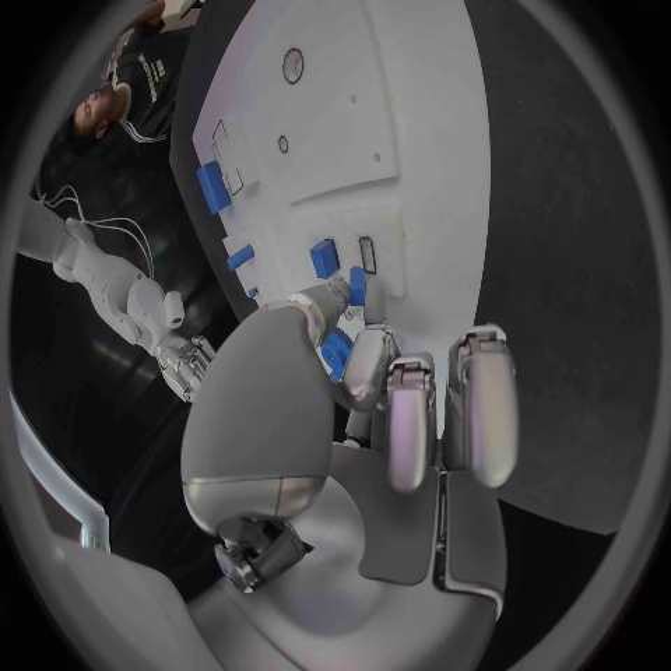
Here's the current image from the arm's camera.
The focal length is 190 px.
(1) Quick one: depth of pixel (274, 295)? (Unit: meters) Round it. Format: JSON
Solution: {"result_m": 0.27}
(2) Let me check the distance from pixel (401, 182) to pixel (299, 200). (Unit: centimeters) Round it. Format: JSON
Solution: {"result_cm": 10}
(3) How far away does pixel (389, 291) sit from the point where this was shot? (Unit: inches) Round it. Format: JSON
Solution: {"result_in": 5}
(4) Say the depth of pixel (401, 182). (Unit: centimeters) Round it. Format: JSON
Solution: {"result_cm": 9}
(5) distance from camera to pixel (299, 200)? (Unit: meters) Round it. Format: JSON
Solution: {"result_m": 0.15}
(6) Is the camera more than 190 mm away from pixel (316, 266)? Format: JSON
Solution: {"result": false}
